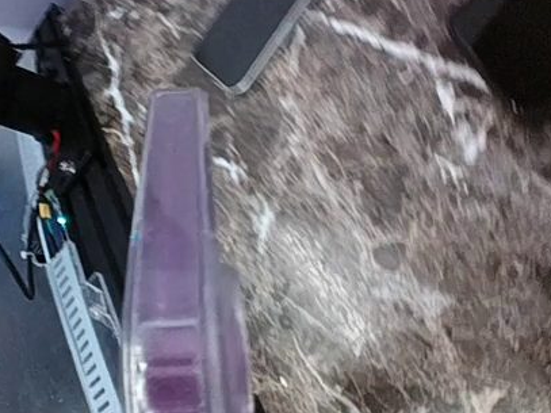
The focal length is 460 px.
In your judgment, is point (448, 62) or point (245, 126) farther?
point (245, 126)

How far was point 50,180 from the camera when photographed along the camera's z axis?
41.6 cm

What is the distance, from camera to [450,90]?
0.219m

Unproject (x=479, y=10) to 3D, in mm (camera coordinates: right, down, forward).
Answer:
(106, -95, 205)

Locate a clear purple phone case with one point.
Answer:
(175, 325)

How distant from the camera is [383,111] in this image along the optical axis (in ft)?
0.786

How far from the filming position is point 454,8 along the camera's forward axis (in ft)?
0.705

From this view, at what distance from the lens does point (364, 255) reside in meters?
0.231

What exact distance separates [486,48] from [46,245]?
1.302 ft

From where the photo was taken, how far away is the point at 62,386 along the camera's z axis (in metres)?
0.347

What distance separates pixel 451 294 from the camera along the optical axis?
20.2 centimetres

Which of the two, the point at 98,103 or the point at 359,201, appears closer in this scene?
the point at 359,201

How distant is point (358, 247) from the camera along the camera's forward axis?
23.4cm

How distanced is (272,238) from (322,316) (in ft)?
0.178

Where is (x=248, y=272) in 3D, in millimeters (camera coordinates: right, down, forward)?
(-16, 39, 271)

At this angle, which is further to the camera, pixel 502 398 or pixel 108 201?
pixel 108 201

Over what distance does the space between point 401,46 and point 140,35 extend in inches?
9.92

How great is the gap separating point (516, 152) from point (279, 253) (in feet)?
0.449
